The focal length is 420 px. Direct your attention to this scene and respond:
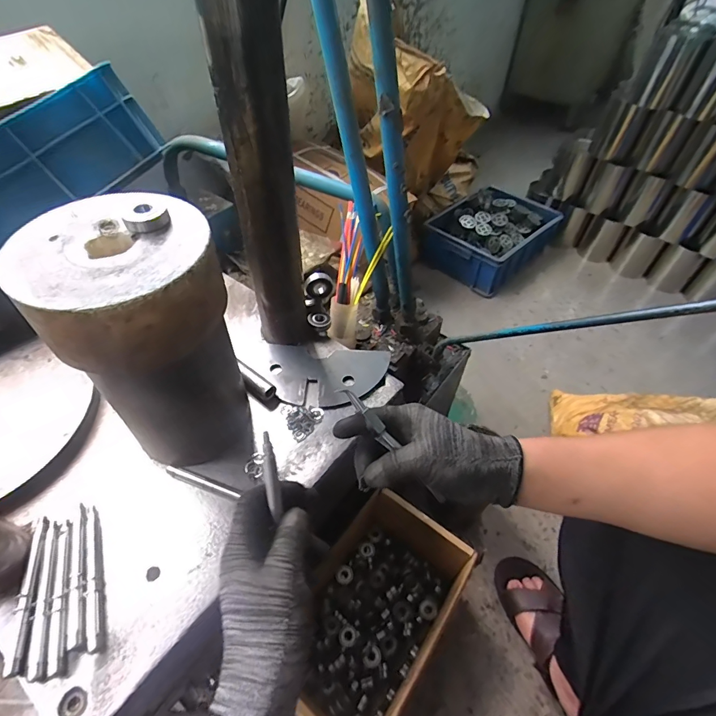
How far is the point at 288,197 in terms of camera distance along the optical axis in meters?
0.447

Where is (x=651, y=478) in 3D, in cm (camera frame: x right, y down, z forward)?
(23.9, 9.9, 34.0)

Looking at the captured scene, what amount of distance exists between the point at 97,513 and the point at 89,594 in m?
0.081

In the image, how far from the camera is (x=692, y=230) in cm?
135.5

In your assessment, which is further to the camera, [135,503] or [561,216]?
[561,216]

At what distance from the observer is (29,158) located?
0.517 m

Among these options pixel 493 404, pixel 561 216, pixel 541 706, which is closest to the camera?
pixel 541 706

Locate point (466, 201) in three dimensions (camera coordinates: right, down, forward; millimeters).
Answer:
(388, -559, 1487)

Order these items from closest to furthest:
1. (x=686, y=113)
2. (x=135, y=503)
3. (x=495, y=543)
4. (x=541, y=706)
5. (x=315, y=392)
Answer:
(x=135, y=503)
(x=315, y=392)
(x=541, y=706)
(x=495, y=543)
(x=686, y=113)

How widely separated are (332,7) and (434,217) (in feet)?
3.531

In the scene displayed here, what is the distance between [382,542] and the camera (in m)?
0.806

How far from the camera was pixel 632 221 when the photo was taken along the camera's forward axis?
4.969 feet

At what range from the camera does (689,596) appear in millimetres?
405

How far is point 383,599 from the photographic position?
28.90 inches

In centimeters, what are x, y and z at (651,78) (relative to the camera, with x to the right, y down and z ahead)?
(84.2, -80.4, 119.6)

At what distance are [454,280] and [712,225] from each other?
2.614 ft

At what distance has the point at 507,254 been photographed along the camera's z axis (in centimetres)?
139.7

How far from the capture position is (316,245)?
0.817 metres

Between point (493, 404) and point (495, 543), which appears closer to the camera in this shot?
point (495, 543)

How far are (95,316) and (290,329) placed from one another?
319mm

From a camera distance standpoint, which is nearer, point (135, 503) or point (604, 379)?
point (135, 503)

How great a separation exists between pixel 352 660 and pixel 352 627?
0.048 meters

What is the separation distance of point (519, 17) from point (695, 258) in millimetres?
1718
